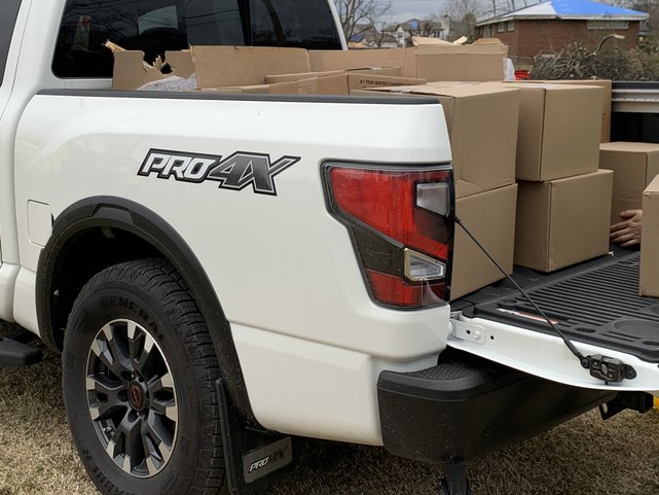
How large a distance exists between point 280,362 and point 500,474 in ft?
4.88

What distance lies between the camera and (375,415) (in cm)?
243

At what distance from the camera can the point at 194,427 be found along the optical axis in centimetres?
285

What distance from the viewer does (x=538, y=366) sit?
230 cm

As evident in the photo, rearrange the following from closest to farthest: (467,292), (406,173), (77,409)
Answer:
(406,173) < (467,292) < (77,409)

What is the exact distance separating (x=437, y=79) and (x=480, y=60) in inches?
9.7

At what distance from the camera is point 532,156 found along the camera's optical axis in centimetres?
293

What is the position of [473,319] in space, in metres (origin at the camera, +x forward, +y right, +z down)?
(2.45, 0.40, 0.20)

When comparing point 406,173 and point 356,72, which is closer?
point 406,173

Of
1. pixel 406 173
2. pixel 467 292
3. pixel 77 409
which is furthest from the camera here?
pixel 77 409

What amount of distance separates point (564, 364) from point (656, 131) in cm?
198

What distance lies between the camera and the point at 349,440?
8.39 ft

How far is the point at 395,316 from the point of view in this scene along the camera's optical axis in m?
2.35

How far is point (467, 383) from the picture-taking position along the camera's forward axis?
7.67 ft

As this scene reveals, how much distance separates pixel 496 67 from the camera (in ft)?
11.9

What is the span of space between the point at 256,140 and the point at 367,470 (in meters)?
1.70

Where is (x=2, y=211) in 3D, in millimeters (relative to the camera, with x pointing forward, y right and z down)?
(3550, -1348, -149)

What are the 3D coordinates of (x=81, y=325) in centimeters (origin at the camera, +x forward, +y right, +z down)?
(326, -93, 29)

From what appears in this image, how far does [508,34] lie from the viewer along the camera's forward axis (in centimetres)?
4769

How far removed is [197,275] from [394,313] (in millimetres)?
710

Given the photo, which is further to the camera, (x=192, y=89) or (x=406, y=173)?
(x=192, y=89)

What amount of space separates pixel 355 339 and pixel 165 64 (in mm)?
1938

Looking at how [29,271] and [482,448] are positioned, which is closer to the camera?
[482,448]
